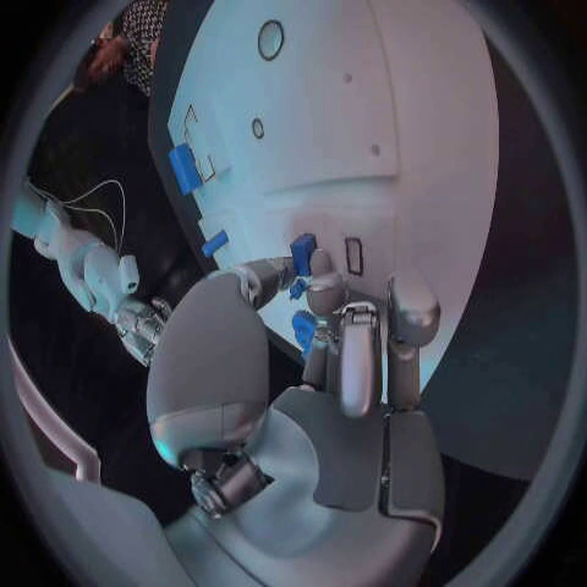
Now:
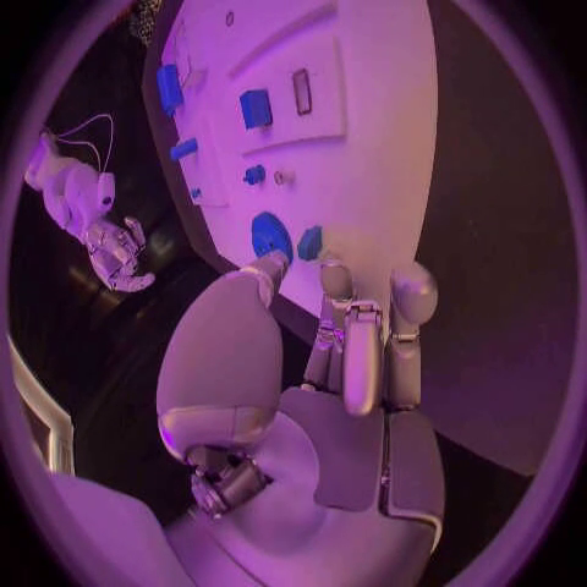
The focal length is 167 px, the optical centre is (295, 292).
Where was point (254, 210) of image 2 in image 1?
[293, 305]
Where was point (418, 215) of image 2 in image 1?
[441, 347]
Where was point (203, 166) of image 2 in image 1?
[233, 254]
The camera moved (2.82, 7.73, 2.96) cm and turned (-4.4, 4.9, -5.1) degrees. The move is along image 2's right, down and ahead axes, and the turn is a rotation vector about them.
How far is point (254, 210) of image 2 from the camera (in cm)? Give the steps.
Match in image 1: (293, 305)
Lens distortion: too large to triangulate
Estimated depth ≈ 19.5 cm
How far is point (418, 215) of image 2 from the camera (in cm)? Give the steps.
Match in image 1: (441, 347)
Lens distortion: too large to triangulate
Estimated depth ≈ 8.4 cm
